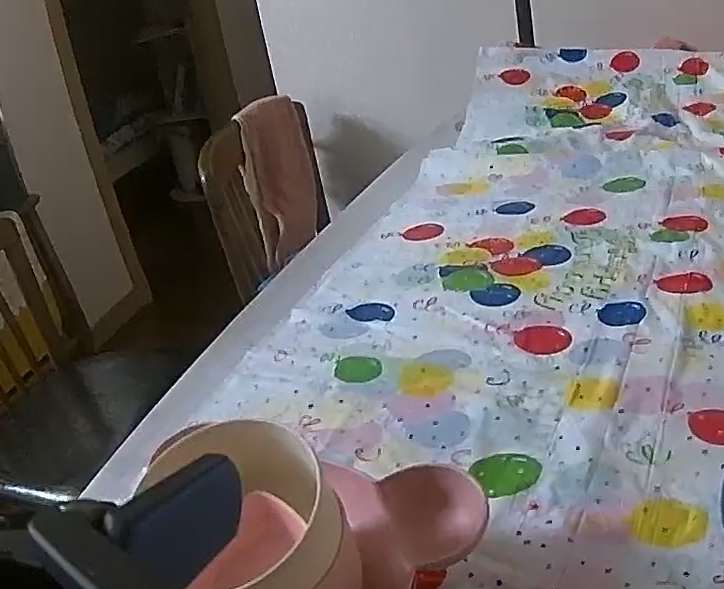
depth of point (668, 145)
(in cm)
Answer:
91.0 cm
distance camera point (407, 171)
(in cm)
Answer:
106.6 cm
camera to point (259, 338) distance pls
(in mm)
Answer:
745 mm
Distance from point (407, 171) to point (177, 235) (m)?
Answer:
2.342 m
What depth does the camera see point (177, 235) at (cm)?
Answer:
323.2 cm
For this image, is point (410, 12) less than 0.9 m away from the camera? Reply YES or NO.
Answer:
NO
